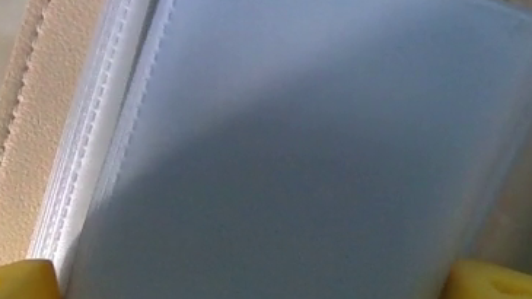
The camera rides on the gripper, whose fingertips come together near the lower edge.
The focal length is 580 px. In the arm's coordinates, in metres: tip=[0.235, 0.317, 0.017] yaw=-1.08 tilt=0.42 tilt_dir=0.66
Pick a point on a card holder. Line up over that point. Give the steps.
Card holder: pixel (53, 67)
Spot straight below the gripper: (244, 288)
Error right in the image ≈ -0.034 m
Error up in the image ≈ 0.035 m
Image right, in the arm's axes = (cos(yaw), sin(yaw)) = (cos(-1.08), sin(-1.08)) = (0.471, -0.882)
Image up, in the arm's axes = (-sin(yaw), cos(yaw)) = (0.882, 0.471)
Move = error right * image right + error up * image up = -0.034 * (0.471, -0.882) + 0.035 * (0.882, 0.471) = (0.015, 0.046) m
Target = tip + move = (0.235, 0.317) + (0.015, 0.046) = (0.250, 0.363) m
Length of the move = sqrt(0.015^2 + 0.046^2) = 0.048 m
Lined up to begin with (within 0.02 m)? 0.048 >= 0.02, so no
